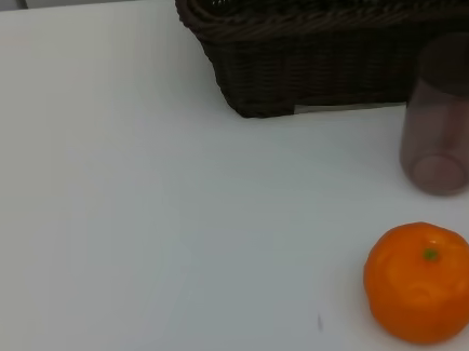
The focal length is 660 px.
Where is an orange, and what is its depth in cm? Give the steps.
Pixel: (425, 283)
Edges: (379, 239), (465, 325)
Span in pixels = sqrt((465 - 379)^2 + (325 - 239)^2) = 122 px
True span ≈ 7.4 cm
Distance from the camera = focal length * true span / span in pixels = 660 * 7.4 / 122 = 40.0 cm
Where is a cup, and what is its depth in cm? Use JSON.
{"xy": [459, 115], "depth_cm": 43.1}
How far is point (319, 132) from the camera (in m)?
0.539
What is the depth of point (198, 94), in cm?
56.8
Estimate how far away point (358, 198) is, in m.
0.499
